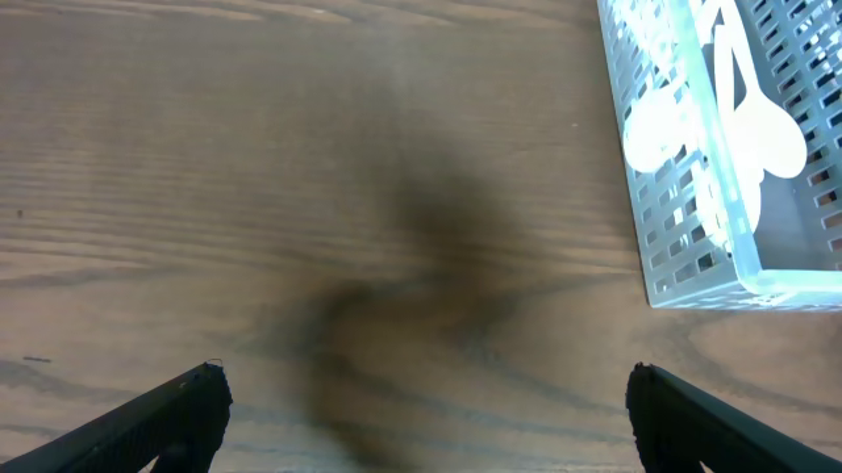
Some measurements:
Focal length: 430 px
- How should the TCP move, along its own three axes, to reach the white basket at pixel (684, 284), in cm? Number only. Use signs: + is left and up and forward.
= -12.4, -3.7, 10.1
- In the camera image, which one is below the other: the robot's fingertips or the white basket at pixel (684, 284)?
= the robot's fingertips
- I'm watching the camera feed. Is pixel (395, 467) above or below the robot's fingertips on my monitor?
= below
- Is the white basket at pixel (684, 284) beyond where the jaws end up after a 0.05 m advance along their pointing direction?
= yes
